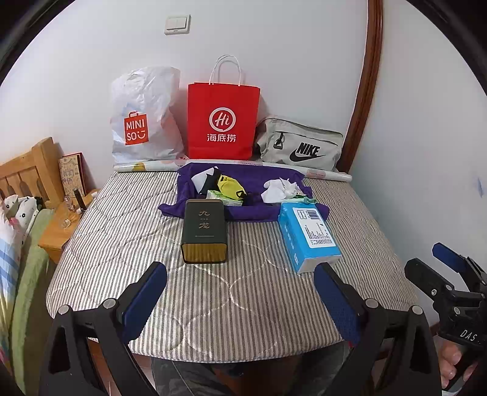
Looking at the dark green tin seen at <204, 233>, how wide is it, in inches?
Approximately 3.1 inches.

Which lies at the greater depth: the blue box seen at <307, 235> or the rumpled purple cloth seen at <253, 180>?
The rumpled purple cloth.

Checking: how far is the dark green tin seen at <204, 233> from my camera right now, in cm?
Approximately 31.9 centimetres.

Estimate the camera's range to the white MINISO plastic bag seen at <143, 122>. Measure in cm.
Approximately 45.9 centimetres.

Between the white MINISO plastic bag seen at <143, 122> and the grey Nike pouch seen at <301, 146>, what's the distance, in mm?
Approximately 532 millimetres.

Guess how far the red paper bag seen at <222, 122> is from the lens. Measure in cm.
Approximately 55.7 centimetres.

